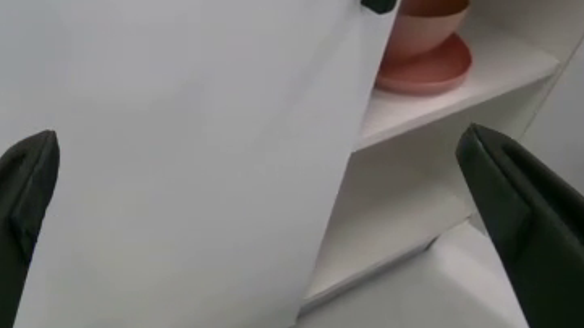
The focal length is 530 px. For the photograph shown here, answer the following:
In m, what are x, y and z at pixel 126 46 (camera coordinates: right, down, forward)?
(-0.082, -0.059, 0.257)

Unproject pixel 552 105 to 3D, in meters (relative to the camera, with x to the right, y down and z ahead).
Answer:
(0.343, -0.076, 0.751)

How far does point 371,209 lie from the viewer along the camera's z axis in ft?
2.822

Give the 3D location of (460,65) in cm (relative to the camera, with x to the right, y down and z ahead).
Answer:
(19.1, -11.2, 63.8)

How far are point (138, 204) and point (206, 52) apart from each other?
0.373 ft

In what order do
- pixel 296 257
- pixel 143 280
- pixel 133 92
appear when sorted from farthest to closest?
pixel 296 257 → pixel 143 280 → pixel 133 92

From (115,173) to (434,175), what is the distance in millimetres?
711

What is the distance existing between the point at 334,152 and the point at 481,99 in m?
0.267

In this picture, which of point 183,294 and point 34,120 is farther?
point 183,294

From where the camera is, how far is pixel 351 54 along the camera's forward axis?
38.7 centimetres

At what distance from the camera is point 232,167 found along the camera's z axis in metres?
0.380

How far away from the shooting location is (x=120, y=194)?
32.3cm

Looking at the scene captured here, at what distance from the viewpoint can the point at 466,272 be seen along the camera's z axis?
0.973 metres

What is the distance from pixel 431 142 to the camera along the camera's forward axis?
0.916m

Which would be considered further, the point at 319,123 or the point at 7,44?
the point at 319,123

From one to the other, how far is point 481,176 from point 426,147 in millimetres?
819

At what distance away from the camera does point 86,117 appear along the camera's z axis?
0.268m

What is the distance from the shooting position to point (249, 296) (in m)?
0.553

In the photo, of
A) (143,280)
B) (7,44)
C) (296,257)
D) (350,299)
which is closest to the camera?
(7,44)

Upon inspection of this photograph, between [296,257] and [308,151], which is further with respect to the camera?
[296,257]

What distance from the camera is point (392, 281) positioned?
92.4 centimetres

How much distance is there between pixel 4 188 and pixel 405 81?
533 millimetres

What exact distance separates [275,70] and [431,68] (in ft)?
1.079
